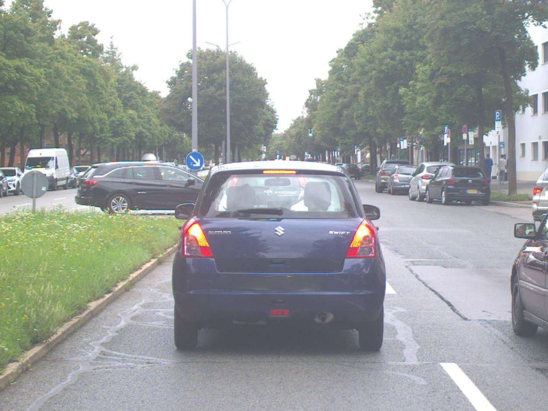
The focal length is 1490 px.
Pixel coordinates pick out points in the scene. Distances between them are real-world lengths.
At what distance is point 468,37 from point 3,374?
4521 cm

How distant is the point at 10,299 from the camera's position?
13.7 metres

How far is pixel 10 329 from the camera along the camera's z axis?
1107 cm

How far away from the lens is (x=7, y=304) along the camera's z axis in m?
13.4

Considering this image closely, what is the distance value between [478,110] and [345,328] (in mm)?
50518

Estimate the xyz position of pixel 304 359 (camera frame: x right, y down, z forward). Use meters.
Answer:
(0.23, 1.17, 11.43)

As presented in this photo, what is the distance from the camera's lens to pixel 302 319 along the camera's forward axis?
11167 mm

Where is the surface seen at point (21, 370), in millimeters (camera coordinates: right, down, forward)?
(-1700, 1104, 10093)

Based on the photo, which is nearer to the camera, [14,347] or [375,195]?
[14,347]

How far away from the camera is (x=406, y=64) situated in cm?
7911

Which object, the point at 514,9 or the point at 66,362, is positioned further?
the point at 514,9

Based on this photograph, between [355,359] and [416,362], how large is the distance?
469mm

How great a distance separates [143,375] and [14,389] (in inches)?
50.3

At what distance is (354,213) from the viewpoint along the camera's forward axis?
11.4m

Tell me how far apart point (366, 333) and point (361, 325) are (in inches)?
15.5

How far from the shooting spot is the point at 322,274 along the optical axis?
36.8 feet

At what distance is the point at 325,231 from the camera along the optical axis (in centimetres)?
1130

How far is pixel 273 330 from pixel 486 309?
13.7 ft

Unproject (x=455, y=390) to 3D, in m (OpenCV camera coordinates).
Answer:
(1.20, 1.22, 9.90)

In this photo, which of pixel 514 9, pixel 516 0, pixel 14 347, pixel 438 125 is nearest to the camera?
pixel 14 347

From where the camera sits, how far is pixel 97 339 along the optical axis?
12.8 m

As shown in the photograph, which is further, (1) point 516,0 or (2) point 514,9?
(1) point 516,0

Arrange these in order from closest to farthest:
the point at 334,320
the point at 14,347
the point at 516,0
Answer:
the point at 14,347, the point at 334,320, the point at 516,0
